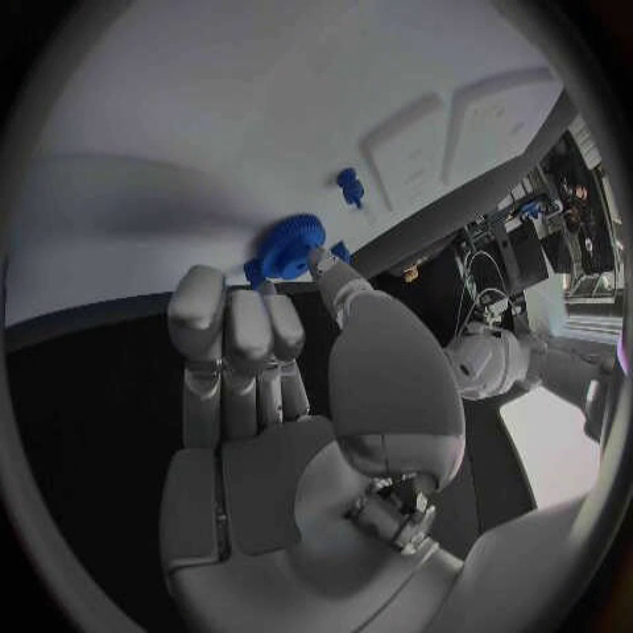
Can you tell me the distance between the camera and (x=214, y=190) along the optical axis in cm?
7.1

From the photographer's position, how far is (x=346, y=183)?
9.8 cm

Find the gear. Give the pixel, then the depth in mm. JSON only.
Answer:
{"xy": [289, 247], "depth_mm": 131}

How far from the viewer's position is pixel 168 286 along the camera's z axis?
0.387 ft

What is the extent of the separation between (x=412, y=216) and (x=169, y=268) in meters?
0.292

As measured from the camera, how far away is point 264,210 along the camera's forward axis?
0.102 meters

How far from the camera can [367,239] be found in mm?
233

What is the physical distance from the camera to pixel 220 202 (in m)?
0.080

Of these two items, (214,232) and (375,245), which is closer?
(214,232)

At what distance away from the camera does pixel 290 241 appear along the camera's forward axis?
12.9cm

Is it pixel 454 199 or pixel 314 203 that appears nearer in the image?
pixel 314 203

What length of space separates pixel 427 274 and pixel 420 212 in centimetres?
258.9

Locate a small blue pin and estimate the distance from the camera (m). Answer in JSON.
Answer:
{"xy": [348, 186], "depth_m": 0.098}

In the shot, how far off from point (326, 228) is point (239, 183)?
10.0 cm

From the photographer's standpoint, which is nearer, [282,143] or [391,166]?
[282,143]

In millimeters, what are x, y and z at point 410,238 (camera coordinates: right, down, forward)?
(215, -135, 337)

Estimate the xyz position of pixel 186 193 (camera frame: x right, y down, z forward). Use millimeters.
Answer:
(-58, -45, 62)

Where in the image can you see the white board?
(198, 120)

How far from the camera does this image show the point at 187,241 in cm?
9.0

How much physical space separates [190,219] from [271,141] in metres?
0.054
